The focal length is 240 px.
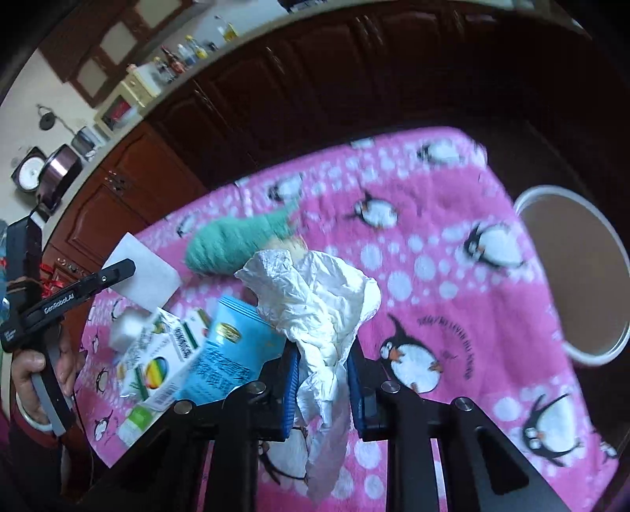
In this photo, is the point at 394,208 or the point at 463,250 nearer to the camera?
the point at 463,250

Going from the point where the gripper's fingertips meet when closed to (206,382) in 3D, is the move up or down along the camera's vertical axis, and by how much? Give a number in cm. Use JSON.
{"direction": "down", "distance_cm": 3.8}

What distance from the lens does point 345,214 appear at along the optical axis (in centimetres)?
23.3

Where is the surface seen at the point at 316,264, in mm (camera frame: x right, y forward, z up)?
(0, 116, 8)

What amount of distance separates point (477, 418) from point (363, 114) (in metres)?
1.272

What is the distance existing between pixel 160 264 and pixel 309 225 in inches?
6.92

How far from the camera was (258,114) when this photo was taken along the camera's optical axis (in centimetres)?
97.1

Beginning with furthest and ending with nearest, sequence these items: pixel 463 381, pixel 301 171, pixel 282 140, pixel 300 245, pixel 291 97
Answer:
pixel 282 140, pixel 291 97, pixel 301 171, pixel 300 245, pixel 463 381

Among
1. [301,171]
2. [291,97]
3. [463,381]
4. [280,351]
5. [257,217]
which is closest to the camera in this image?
[463,381]

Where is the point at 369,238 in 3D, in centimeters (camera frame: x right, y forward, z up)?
(4.6, 20.9, 3.7)

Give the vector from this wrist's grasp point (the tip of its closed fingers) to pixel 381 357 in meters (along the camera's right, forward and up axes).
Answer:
(0.043, 0.030, -0.017)

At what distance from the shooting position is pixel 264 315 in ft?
0.389

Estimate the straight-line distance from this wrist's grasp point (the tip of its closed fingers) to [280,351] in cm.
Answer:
4.8

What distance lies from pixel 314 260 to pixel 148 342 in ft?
0.712

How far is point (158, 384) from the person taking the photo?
6.70 inches

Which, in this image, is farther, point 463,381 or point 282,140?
point 282,140

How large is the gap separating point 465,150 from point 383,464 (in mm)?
310

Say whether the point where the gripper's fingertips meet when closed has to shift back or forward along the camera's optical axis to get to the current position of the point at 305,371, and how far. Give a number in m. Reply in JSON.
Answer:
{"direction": "back", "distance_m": 0.032}

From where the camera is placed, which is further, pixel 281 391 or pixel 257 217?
pixel 257 217

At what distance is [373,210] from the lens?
222mm

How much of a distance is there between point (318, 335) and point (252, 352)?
0.287ft

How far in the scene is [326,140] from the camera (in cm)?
112.8

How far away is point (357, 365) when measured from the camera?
93mm

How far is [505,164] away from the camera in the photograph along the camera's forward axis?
2.507 ft

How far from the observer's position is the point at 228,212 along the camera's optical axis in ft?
1.048

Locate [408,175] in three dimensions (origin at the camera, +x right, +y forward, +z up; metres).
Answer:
(0.096, 0.225, 0.110)

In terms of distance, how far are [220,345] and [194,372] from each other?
1.25 inches
